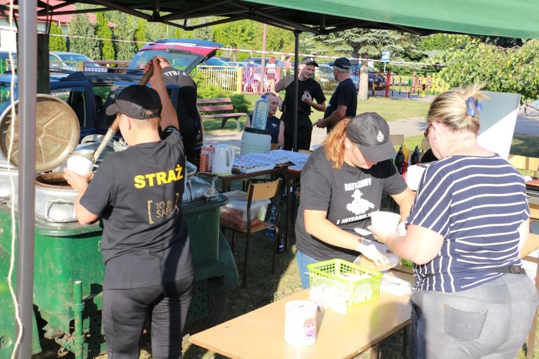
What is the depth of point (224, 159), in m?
5.578
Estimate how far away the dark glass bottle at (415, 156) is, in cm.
668.4
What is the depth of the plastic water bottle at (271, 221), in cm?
644.1
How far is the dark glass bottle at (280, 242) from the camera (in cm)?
599.4
